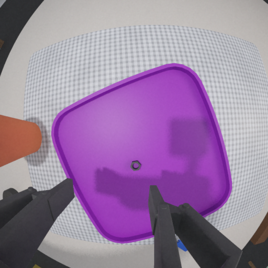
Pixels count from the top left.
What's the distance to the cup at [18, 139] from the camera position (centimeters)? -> 13.2 centimeters.
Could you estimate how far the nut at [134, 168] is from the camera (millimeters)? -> 180 millimeters.
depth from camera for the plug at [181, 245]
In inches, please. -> 7.1 inches.
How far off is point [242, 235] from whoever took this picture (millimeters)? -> 183 millimeters.
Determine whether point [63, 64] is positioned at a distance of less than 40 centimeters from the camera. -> Yes.
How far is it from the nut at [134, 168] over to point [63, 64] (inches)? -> 8.2 inches.
